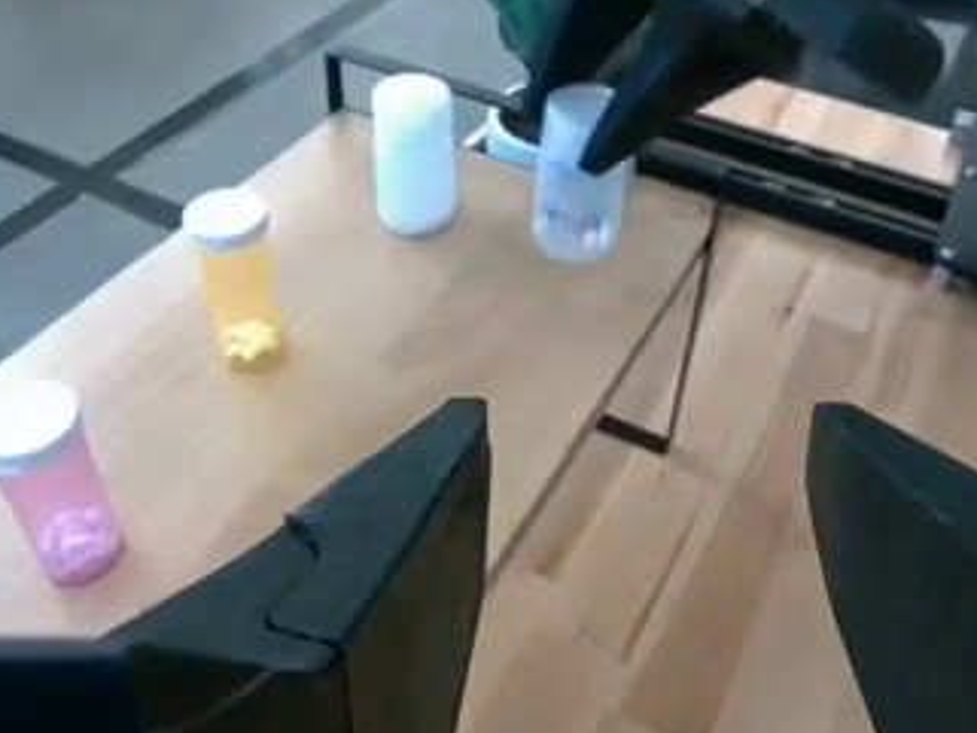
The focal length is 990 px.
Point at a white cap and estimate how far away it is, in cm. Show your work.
Location: (223, 220)
Endpoints: (184, 220), (269, 220)
Size in the image = 269 - 184 = 85 px
Actual size ~ 2.8 cm
Distance = focal length * actual size / size in the image = 990 * 2.8 / 85 = 32.6 cm
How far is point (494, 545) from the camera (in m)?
0.302
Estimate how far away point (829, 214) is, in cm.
68.4
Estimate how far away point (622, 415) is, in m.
0.547
